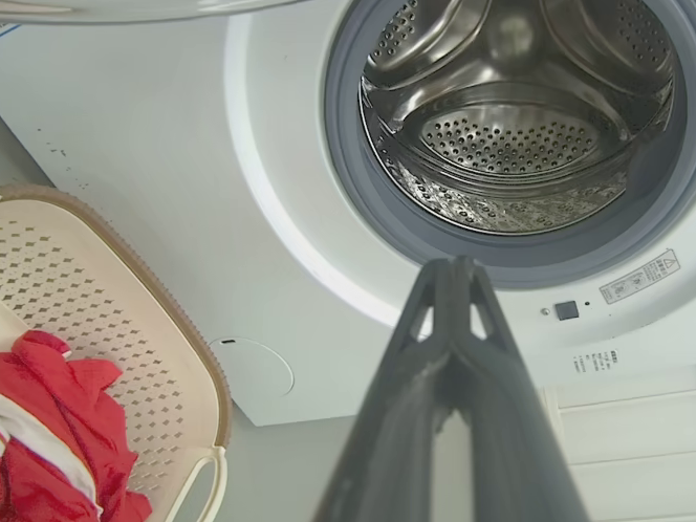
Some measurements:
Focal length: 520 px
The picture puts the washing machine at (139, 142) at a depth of 52 centimetres.
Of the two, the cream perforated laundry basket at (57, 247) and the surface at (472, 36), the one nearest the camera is the cream perforated laundry basket at (57, 247).
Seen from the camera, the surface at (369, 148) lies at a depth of 49 centimetres.
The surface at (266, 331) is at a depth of 63 centimetres.
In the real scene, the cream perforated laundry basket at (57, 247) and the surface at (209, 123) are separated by 16 centimetres, point to point.
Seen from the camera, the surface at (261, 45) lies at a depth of 44 centimetres.
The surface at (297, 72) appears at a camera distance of 45 centimetres.
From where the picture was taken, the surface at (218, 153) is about 50 centimetres away.
